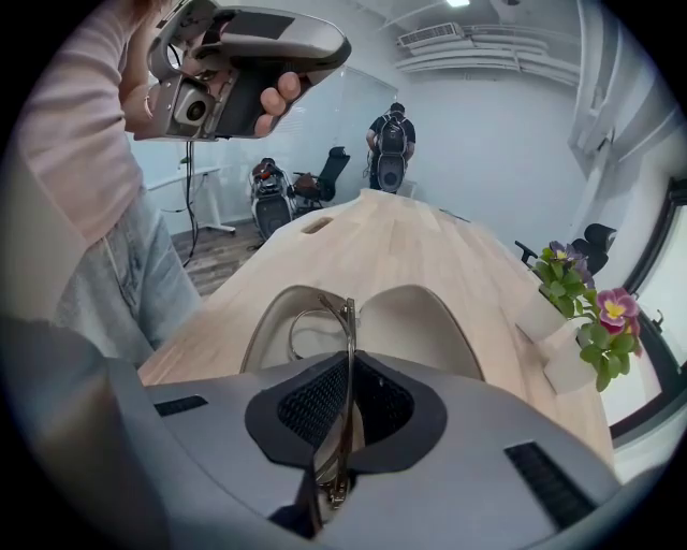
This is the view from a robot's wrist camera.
The surface at column 296, row 225 or the surface at column 228, row 216, which one's closer?
Answer: The surface at column 296, row 225
Tell me the distance from the viewpoint to the surface at column 342, row 176.
Answer: 8.1 feet
Tell me the depth offset from the surface at column 223, row 193 to the surface at column 421, row 146.
Answer: 1.5 feet
Camera-to-surface at column 451, row 276 range?
Answer: 0.9 feet
Now find how far the surface at column 490, row 212 is from the surface at column 451, row 276.
Answer: 7.7 feet
Measure the surface at column 296, row 225 to the surface at column 223, row 193, straight line.
Answer: 7.3 feet
camera to the surface at column 490, row 212 distance pls
Answer: 5.5 feet
Now find how far the surface at column 342, row 176 is from the surface at column 421, row 146.
Answer: 4.7 feet
